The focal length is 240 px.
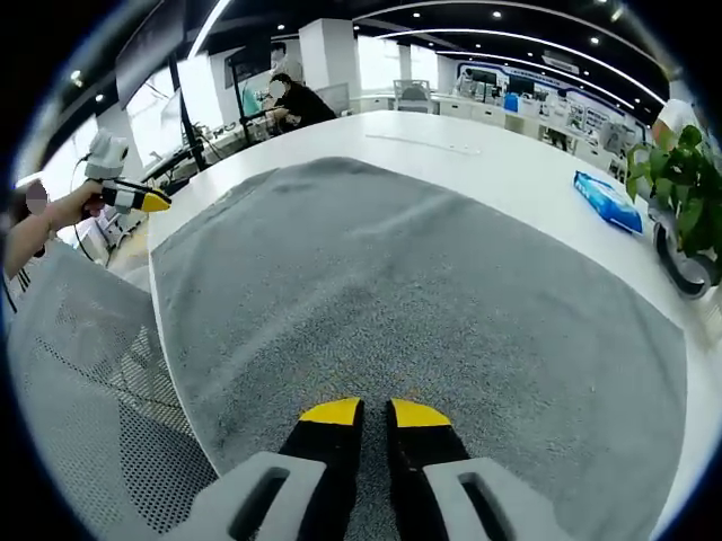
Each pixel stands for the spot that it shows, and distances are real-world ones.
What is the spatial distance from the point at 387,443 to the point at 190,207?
0.511 m

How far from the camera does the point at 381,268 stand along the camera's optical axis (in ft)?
0.616

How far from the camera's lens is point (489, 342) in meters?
0.137

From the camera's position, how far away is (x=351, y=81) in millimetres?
2870

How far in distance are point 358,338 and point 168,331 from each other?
0.178 metres

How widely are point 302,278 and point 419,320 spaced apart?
0.098 meters

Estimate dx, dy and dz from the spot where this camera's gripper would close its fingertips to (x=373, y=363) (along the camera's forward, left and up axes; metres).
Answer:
(0.007, 0.009, 0.009)

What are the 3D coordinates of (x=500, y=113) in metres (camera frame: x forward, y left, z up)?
(1.655, -1.308, 1.737)

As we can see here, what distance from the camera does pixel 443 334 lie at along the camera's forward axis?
144 millimetres

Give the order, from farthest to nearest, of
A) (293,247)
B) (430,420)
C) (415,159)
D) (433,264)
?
1. (415,159)
2. (293,247)
3. (433,264)
4. (430,420)

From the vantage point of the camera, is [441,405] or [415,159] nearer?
[441,405]

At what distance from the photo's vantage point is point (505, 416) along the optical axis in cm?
10.3

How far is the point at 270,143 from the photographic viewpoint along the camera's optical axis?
0.669m

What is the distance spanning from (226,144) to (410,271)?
2263 millimetres

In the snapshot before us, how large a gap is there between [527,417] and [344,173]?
370 mm

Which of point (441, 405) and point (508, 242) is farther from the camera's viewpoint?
point (508, 242)

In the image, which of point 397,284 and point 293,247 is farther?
point 293,247

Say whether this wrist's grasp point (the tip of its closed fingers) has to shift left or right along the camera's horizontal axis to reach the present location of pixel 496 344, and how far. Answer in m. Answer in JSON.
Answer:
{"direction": "right", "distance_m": 0.070}

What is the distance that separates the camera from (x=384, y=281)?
0.179 m

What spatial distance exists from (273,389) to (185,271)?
0.196 meters

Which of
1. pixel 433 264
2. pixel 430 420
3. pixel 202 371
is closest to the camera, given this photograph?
pixel 430 420

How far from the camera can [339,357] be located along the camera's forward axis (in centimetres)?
13.8

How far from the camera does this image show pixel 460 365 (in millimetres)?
128

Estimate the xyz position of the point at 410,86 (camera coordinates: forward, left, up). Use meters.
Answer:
(1.886, -0.433, 2.173)

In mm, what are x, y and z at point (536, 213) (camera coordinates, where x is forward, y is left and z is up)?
(245, -217, 94)

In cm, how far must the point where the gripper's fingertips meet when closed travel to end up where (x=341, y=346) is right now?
3.8

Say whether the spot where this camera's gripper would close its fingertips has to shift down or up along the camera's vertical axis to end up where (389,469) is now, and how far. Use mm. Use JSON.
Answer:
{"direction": "down", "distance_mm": 36}
